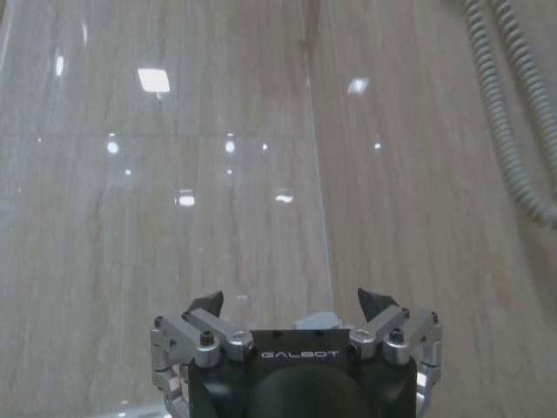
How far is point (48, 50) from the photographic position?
2.445ft

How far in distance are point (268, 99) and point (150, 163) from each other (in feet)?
1.160

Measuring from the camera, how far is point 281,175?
773mm

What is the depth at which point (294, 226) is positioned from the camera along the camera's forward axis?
73.5 centimetres

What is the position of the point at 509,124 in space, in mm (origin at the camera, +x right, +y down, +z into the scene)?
(177, -52, 214)

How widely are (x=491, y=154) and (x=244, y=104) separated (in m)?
0.672

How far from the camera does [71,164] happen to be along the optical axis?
26.94 inches

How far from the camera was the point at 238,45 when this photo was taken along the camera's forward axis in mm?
856

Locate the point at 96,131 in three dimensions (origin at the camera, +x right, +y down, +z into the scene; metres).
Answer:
(-0.474, -0.157, 0.715)

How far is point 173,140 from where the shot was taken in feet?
2.444

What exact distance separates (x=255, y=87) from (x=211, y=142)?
0.187 metres

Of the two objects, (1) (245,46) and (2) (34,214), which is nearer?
(2) (34,214)

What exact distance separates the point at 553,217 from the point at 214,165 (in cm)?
67.3

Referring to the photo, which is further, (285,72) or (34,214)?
(285,72)

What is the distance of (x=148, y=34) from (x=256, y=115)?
1.196ft

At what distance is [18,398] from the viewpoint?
54.7 cm

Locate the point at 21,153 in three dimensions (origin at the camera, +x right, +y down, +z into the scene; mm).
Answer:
(-627, -108, 670)

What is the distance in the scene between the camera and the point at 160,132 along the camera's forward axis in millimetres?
744

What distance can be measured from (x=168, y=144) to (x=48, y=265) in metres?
0.337

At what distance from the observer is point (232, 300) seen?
66.5 cm
